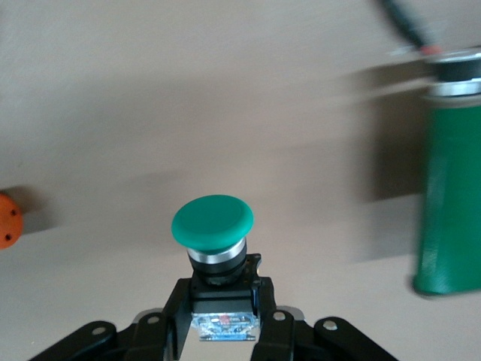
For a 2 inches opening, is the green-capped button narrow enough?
Yes

